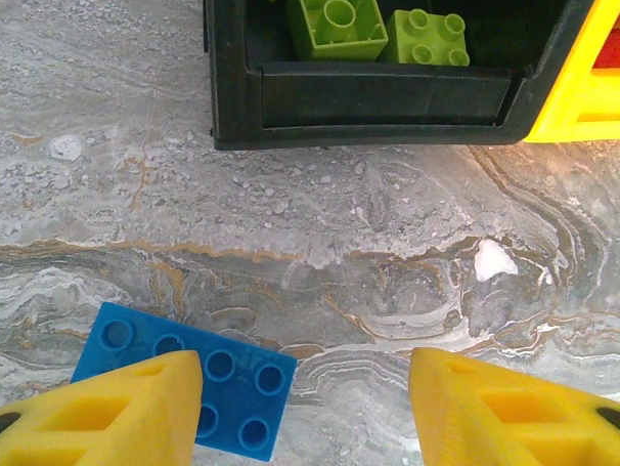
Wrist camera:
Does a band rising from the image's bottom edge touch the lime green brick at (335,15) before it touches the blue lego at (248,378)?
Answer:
no
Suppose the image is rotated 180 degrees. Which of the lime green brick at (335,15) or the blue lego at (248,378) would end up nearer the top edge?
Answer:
the blue lego
